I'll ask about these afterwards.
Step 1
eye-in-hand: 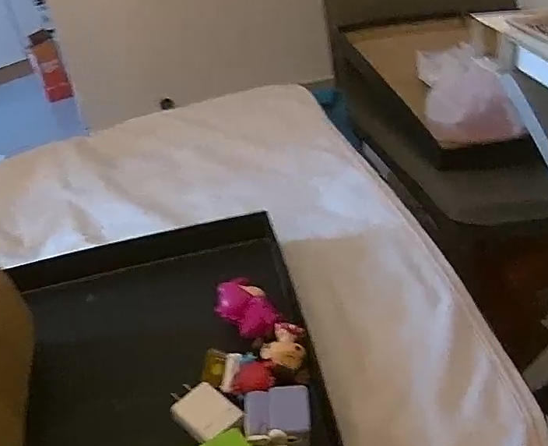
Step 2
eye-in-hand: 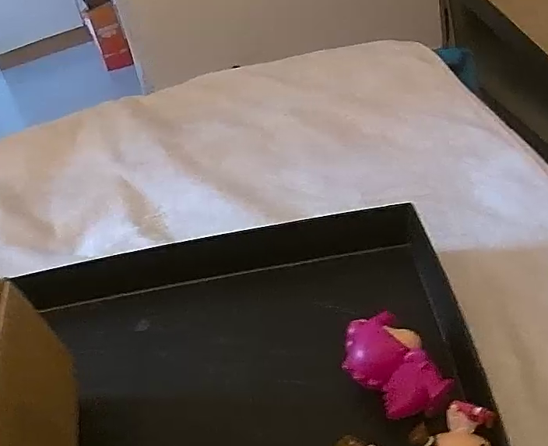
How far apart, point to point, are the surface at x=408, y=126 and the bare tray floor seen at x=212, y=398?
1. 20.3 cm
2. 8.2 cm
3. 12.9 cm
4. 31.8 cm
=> 4.
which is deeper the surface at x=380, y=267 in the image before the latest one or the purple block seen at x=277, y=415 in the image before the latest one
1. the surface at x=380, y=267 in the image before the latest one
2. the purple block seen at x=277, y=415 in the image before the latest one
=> 1.
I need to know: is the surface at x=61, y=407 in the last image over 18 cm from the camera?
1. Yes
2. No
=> 1.
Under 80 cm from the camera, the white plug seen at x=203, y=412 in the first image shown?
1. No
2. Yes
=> 2.
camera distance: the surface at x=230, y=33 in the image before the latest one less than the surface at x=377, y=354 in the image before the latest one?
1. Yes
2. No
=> 2.
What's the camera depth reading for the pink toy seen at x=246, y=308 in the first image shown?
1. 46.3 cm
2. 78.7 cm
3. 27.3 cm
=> 1.
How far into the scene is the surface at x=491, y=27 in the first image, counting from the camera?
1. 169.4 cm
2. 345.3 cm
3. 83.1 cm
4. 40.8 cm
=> 4.
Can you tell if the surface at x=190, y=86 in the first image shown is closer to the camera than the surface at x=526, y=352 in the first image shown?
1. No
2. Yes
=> 1.
